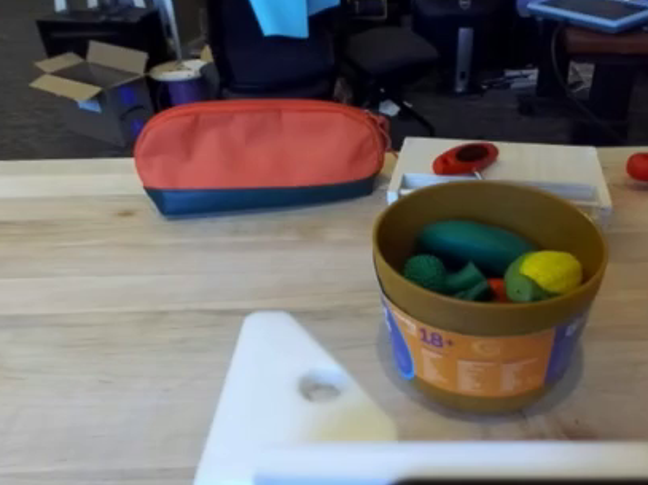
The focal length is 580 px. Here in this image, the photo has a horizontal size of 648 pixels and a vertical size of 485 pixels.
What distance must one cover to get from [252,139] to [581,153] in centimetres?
31.1

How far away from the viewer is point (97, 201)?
624mm

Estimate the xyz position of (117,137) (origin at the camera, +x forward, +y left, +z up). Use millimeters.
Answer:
(3004, 1011, 520)

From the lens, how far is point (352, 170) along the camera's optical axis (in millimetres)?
563

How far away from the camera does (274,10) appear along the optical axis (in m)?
1.851

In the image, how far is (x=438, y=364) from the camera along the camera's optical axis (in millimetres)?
335

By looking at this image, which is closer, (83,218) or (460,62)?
(83,218)

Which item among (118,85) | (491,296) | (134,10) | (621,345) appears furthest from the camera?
(134,10)

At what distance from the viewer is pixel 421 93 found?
3.071 metres

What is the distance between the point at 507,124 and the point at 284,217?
7.647 ft

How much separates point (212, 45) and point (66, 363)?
176.0cm

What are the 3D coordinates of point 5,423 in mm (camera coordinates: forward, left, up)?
(390, 197, -113)

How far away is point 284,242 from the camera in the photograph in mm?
532

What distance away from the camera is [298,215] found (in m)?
0.569

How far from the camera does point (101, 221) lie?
590 mm

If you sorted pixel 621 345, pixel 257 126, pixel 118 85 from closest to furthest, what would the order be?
pixel 621 345 → pixel 257 126 → pixel 118 85

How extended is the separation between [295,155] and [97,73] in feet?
9.381

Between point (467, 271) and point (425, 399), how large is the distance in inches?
3.43

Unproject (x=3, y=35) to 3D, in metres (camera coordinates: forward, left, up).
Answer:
(4.988, 2.550, 1.667)

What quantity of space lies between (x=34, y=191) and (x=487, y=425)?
0.530 meters

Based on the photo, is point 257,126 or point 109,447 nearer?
point 109,447

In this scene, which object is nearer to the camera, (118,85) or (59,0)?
(118,85)

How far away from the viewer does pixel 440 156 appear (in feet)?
1.606
